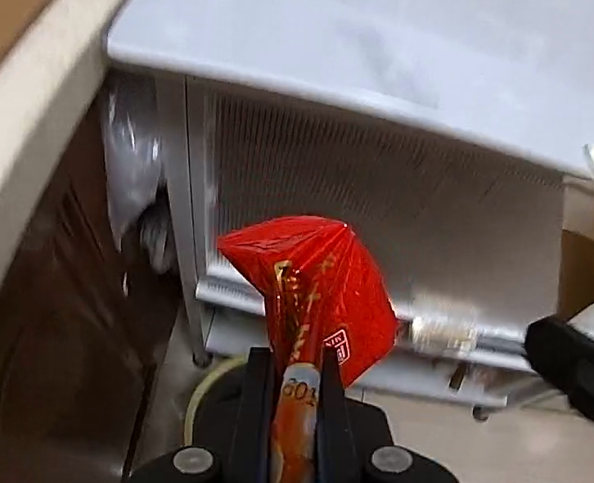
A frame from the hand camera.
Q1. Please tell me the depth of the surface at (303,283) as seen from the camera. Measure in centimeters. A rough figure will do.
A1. Looks like 13 centimeters.

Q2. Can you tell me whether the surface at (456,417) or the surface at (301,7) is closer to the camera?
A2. The closer one is the surface at (301,7).

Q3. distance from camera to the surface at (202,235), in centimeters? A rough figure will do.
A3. Somewhere near 44 centimeters.

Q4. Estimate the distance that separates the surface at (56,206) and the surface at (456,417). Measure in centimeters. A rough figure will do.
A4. Roughly 87 centimeters in a straight line.

